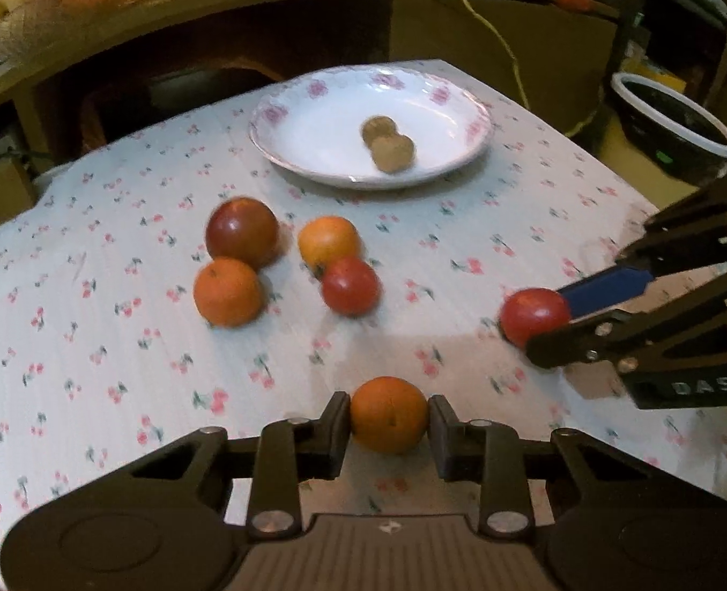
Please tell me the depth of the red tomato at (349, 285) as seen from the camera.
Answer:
Estimated at 192 mm.
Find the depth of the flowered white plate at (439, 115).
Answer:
Close to 311 mm.
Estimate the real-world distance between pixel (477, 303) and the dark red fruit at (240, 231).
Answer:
Looks like 131 mm.
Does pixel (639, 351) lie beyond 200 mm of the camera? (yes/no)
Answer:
no
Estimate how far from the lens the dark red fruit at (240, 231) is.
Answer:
It's 202 mm away.
